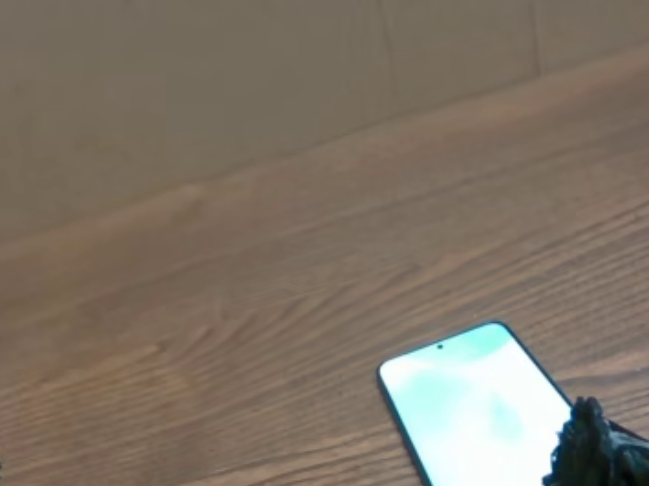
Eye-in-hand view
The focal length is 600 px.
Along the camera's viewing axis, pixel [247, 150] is 24.2 inches out.
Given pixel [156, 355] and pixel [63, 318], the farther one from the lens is pixel [63, 318].
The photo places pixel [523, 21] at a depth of 23.6 inches.
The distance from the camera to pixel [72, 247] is 22.3 inches.
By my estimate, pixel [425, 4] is 22.7 inches from the camera.
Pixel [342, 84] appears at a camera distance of 23.6 inches.
